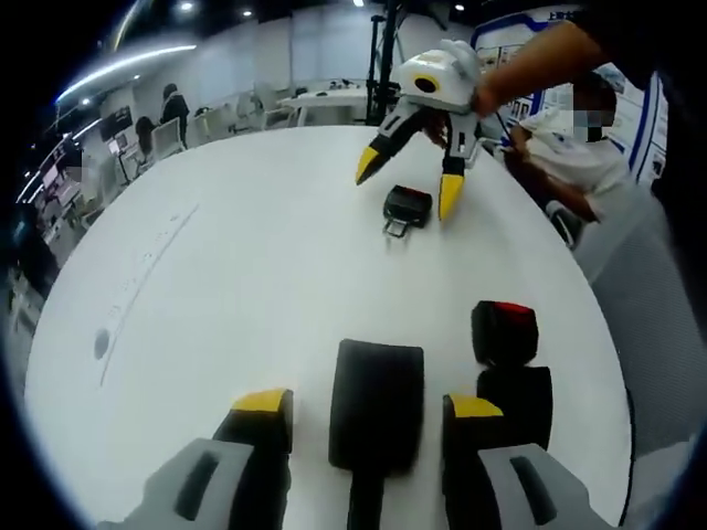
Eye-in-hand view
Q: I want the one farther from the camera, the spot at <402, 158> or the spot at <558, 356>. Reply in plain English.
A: Of the spot at <402, 158> and the spot at <558, 356>, the one farther from the camera is the spot at <402, 158>.
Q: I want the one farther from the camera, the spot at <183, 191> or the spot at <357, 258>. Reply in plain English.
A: Of the spot at <183, 191> and the spot at <357, 258>, the one farther from the camera is the spot at <183, 191>.
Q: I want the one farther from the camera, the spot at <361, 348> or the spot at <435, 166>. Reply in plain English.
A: Of the spot at <361, 348> and the spot at <435, 166>, the one farther from the camera is the spot at <435, 166>.
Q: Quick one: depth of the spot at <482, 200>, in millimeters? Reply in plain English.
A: From where the picture was taken, the spot at <482, 200> is about 333 millimetres away.
